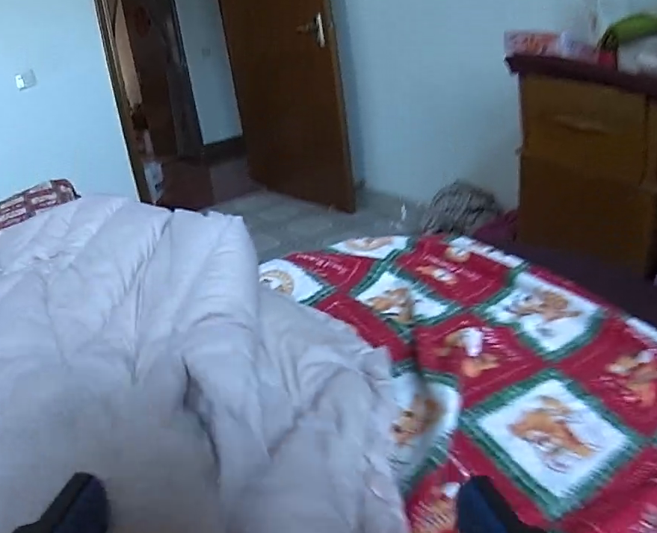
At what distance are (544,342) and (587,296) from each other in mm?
75

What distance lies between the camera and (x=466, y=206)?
5.555ft

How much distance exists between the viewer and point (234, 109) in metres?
4.35

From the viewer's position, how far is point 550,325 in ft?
0.94

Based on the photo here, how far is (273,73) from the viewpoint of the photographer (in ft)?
7.99

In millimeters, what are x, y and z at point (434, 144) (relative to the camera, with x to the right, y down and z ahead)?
(462, -539, 1912)

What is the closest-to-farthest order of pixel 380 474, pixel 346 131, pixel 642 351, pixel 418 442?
pixel 380 474 < pixel 418 442 < pixel 642 351 < pixel 346 131

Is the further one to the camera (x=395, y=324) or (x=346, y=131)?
(x=346, y=131)

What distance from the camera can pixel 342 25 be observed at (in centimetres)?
204.8

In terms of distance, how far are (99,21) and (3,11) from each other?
53.7 cm

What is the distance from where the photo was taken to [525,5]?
51.62 inches

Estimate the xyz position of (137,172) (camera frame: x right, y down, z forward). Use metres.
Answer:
(-1.056, -0.569, 2.404)

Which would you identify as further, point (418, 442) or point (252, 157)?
point (252, 157)

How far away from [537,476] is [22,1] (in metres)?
2.67

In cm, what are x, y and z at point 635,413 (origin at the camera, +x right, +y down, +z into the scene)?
(17.7, 7.2, 20.7)

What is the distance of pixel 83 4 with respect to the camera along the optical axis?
1.90 metres

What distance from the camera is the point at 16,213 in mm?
1027

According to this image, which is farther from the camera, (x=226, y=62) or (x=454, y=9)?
(x=226, y=62)

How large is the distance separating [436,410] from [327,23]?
7.036 feet

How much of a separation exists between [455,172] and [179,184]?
2200mm

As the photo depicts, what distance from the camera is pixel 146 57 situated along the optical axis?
11.752ft

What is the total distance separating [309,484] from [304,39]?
233.9 centimetres

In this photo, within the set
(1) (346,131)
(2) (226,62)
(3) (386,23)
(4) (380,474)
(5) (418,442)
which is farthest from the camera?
(2) (226,62)
